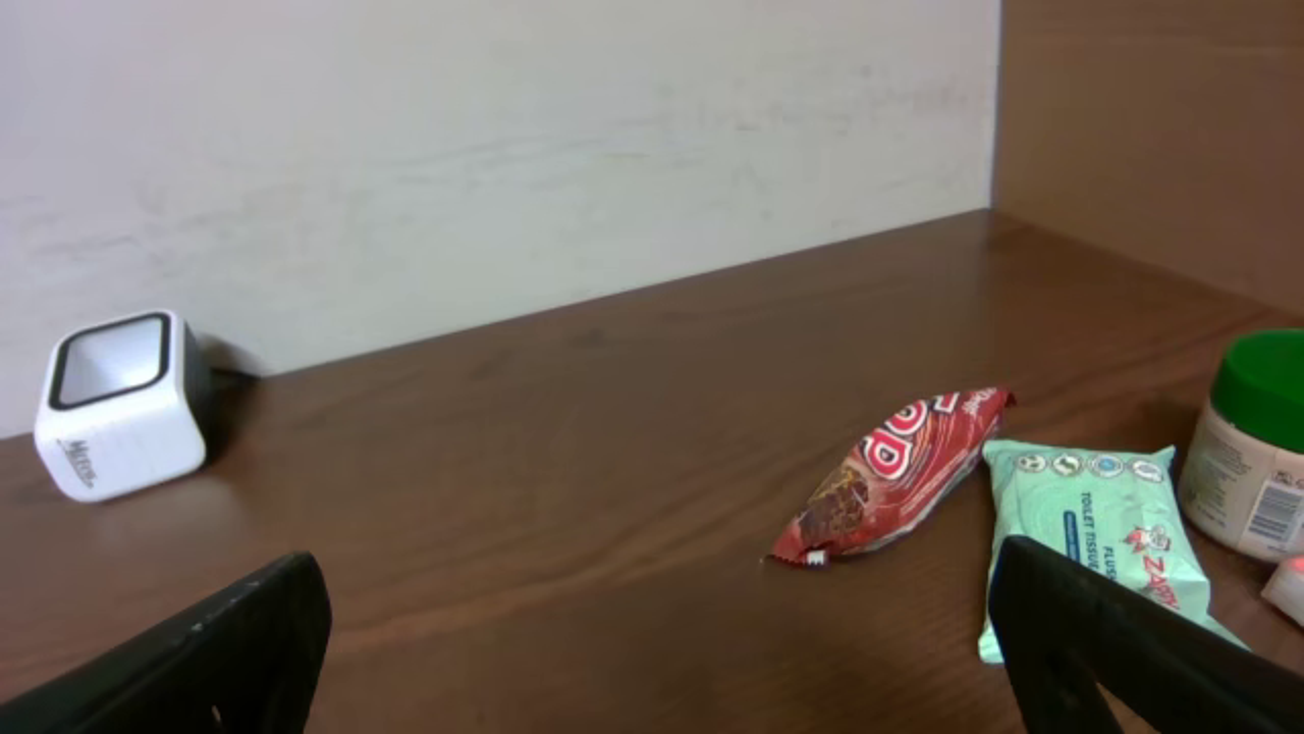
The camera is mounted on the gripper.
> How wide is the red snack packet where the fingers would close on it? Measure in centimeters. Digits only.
5
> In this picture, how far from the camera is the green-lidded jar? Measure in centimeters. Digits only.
27
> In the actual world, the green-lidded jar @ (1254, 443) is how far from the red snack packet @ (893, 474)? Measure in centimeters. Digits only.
14
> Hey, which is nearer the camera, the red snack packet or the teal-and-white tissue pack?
teal-and-white tissue pack
